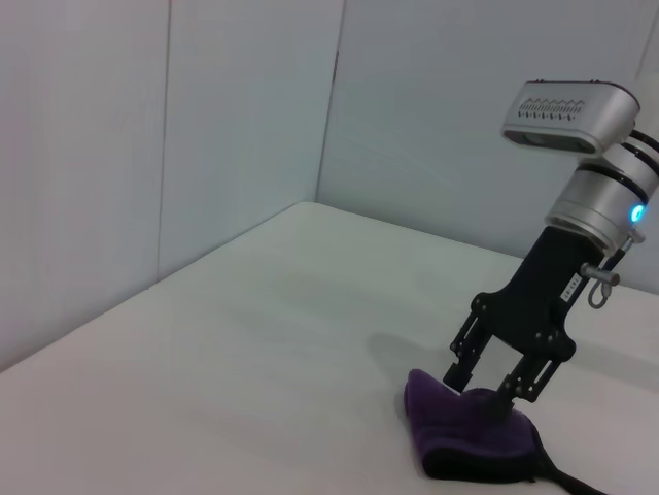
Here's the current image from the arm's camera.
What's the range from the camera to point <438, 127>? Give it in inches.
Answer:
35 inches or so.
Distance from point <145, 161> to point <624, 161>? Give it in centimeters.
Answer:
About 40 centimeters apart.
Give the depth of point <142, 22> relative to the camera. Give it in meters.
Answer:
0.52 meters or so.
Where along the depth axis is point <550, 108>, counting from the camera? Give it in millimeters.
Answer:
Looks like 442 millimeters.
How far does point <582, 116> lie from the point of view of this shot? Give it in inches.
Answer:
Close to 17 inches.
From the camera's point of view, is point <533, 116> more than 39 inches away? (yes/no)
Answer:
No.
